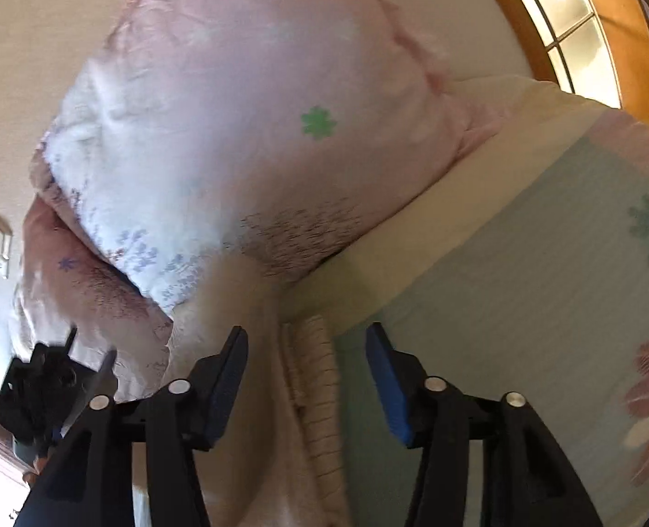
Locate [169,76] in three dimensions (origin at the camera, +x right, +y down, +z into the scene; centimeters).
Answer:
(-11.2, -14.0, 15.2)

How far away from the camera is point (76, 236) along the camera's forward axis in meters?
0.284

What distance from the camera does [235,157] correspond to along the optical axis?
0.186 meters

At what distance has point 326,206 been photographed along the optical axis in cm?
22.5

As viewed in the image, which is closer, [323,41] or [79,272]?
[323,41]

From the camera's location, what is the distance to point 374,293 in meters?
0.225

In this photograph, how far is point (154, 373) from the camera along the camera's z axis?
348mm

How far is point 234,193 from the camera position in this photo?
203mm

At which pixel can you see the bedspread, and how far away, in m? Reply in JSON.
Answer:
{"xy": [516, 292], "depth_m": 0.145}

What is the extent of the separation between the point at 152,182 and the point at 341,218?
0.540 ft

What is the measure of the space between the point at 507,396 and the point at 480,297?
0.108m

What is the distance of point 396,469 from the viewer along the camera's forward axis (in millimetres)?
136

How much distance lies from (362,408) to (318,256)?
0.467 ft

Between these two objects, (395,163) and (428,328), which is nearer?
(428,328)

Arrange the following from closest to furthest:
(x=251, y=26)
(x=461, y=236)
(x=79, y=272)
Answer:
(x=251, y=26) < (x=461, y=236) < (x=79, y=272)

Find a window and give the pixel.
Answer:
[580,29]

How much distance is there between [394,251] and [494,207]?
9.1cm

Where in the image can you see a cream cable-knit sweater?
[281, 420]

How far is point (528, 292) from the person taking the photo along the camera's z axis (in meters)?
0.139

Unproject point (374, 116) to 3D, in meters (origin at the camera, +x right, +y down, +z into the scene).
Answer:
(0.039, -0.110, 0.189)
